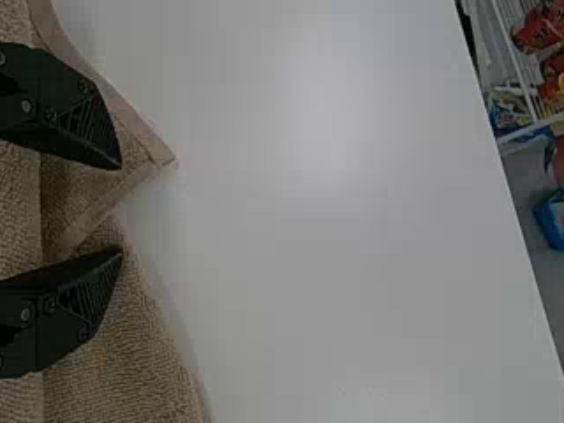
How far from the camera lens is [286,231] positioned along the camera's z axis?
9.55 inches

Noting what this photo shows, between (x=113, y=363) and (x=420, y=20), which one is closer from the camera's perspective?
(x=113, y=363)

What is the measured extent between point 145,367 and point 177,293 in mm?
41

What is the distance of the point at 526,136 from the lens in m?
1.190

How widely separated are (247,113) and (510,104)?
1339 millimetres

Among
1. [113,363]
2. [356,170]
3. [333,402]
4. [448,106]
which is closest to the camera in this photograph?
[113,363]

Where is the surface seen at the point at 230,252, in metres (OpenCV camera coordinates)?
(-0.031, 0.025, 0.225)

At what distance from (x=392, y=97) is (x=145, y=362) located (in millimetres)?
254

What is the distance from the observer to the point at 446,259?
291 mm

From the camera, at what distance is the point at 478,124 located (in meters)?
0.337

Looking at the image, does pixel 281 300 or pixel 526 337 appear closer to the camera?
pixel 281 300

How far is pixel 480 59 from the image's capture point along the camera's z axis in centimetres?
148.2

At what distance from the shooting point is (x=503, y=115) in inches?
50.14

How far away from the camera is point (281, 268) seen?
0.236 m

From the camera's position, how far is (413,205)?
289 mm

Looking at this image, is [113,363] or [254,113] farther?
[254,113]

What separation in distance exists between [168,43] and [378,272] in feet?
0.668

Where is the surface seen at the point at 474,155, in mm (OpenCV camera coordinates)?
(159, -46, 327)

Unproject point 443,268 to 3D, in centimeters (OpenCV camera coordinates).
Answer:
(11.7, 4.2, 28.7)

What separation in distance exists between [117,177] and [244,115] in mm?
94

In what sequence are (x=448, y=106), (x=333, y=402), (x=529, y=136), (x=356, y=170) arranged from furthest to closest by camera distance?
(x=529, y=136) > (x=448, y=106) > (x=356, y=170) > (x=333, y=402)

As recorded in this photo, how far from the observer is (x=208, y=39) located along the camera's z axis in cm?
24.9

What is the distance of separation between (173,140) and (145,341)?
4.51 inches
